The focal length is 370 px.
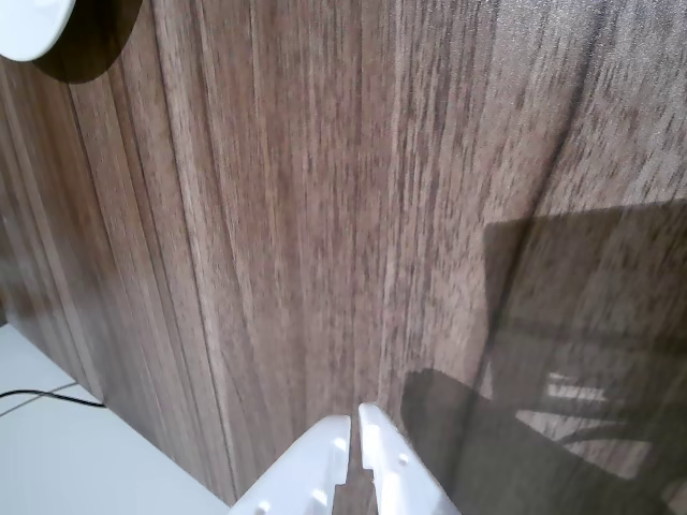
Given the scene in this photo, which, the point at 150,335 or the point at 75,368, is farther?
the point at 75,368

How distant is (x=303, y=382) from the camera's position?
174 mm

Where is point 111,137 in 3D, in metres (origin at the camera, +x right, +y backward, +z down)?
(-0.107, -0.198, -0.076)

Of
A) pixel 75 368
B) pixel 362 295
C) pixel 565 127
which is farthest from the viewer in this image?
pixel 75 368

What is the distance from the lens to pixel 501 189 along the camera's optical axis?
0.10 m

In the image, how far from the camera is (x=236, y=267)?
0.568ft

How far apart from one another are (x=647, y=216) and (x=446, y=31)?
0.06 m

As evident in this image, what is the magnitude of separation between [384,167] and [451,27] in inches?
1.46

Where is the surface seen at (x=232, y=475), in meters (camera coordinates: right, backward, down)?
(-0.056, -0.257, 0.134)

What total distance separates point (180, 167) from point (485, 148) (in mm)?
132

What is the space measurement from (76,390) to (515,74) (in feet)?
1.54

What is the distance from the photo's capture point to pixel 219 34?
132mm

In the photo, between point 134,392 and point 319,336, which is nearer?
point 319,336

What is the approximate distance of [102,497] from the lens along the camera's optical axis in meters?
0.31

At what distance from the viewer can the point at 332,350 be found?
155 millimetres

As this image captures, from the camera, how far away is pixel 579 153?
0.08 meters

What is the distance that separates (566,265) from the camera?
0.306ft

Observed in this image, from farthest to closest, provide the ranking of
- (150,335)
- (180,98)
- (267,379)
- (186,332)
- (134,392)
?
(134,392) > (150,335) > (186,332) > (267,379) > (180,98)

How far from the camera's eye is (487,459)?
0.13 m

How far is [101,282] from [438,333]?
24.9 cm

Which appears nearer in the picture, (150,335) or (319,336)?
(319,336)

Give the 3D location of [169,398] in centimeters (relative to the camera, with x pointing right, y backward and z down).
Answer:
(-10.7, -27.6, 8.7)

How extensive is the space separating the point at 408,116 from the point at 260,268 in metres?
0.09
